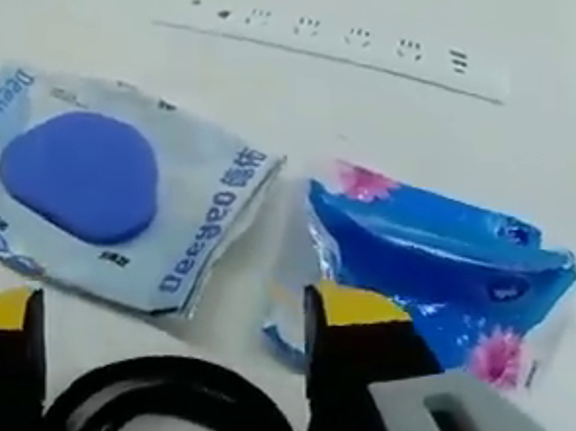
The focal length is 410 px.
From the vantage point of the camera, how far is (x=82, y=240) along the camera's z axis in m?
0.19

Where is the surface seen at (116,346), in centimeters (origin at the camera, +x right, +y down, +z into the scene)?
(-7.4, 6.4, 17.4)

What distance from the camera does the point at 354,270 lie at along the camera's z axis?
18.0cm

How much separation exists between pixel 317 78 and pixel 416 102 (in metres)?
0.07

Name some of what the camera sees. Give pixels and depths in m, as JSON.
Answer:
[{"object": "blue packet", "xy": [448, 272], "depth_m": 0.167}, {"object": "flat plastic pouch", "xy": [106, 192], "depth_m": 0.201}]

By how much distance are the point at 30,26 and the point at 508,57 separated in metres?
0.44

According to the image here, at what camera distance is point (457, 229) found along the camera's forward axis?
0.533ft

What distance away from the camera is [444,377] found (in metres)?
0.07

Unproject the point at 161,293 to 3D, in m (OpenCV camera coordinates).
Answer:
(-0.054, 0.036, 0.176)

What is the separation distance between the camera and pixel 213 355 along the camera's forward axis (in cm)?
17.7

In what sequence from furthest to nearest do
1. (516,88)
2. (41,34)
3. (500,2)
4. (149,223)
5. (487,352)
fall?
1. (500,2)
2. (41,34)
3. (516,88)
4. (149,223)
5. (487,352)

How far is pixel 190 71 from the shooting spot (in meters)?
0.27

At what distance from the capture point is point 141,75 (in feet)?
0.89

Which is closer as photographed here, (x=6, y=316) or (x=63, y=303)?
(x=6, y=316)

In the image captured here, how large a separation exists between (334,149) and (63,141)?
162mm

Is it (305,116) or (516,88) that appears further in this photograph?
(516,88)

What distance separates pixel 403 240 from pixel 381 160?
0.282ft

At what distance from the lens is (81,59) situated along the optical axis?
0.28m
